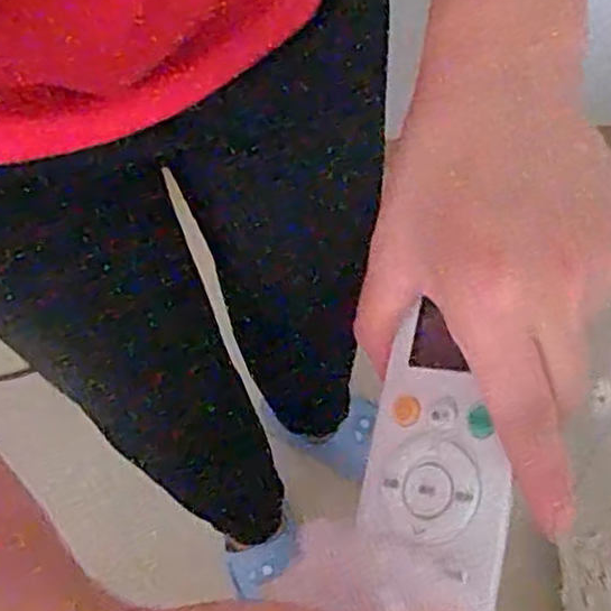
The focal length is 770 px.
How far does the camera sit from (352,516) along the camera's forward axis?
0.787ft

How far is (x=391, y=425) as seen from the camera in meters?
0.241

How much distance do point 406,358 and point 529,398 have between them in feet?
0.157

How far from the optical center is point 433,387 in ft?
0.774

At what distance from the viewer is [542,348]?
0.205 m

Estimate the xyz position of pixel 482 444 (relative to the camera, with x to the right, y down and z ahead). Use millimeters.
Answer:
(52, 41, 222)

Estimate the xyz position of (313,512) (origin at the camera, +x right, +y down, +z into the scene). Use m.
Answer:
(0.003, 0.067, 0.247)

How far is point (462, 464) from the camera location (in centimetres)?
22.3

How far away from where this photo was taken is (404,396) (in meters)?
0.241

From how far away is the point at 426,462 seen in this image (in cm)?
22.9

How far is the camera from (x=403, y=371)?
24.4cm

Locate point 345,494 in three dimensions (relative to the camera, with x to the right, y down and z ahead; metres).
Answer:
(0.013, 0.061, 0.244)

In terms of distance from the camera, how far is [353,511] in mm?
240
